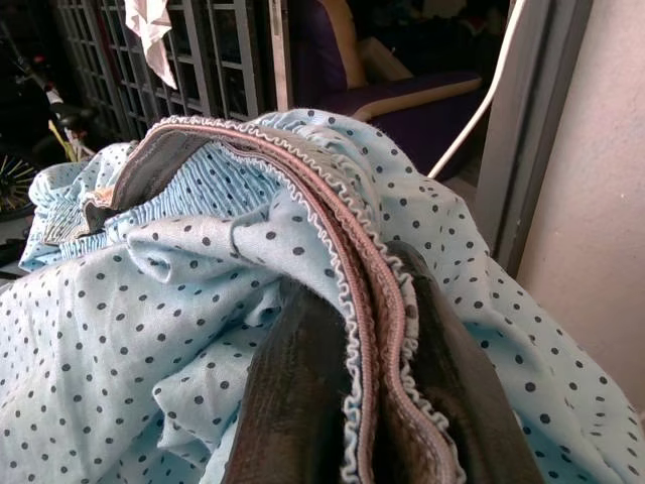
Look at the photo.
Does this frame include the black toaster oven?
no

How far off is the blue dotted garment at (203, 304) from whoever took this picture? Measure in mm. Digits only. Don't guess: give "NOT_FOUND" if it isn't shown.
91

